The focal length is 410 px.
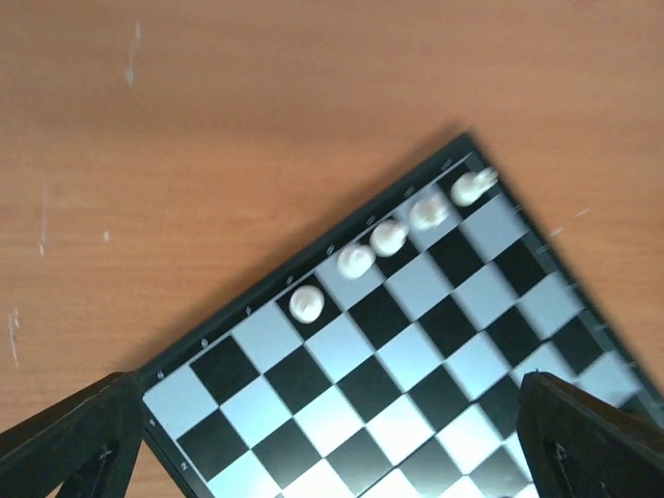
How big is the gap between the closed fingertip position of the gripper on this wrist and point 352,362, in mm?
159

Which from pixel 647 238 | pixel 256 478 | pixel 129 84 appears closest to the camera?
pixel 256 478

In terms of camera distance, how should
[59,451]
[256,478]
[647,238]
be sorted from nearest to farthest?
[59,451] < [256,478] < [647,238]

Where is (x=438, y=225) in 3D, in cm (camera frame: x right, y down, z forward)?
(7.1, -1.6, 26.2)

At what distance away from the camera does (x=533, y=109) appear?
29.2cm

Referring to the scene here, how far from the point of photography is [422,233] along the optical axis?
0.26 metres

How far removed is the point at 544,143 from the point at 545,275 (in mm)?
97

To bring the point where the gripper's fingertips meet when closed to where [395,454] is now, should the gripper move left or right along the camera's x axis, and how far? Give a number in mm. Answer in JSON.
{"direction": "right", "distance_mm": 41}

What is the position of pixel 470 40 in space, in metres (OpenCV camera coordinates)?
(0.103, -0.152, 0.291)

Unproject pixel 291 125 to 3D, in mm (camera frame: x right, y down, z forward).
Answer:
(-25, -85, 275)

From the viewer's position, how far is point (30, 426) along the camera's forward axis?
2.61 inches

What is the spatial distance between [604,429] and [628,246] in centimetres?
28.6

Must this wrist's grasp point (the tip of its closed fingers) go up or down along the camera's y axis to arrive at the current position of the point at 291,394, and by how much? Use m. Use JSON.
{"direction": "down", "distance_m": 0.053}

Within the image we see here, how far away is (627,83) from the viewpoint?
0.30m

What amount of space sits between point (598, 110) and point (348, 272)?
0.23 m

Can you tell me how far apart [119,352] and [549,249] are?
287mm

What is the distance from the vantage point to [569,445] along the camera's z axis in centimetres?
7.5

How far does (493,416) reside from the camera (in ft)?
0.84

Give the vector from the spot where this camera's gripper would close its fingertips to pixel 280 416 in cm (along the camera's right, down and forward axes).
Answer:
(-2.9, 6.5, 14.9)

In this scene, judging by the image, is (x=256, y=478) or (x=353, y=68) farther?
(x=353, y=68)

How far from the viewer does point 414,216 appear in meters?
0.26

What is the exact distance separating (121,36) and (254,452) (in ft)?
0.92

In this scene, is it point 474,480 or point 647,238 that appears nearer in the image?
point 474,480

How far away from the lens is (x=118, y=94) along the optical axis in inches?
10.47

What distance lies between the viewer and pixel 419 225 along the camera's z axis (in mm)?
260

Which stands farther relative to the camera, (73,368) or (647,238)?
(647,238)

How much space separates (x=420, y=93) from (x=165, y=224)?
19.6 cm
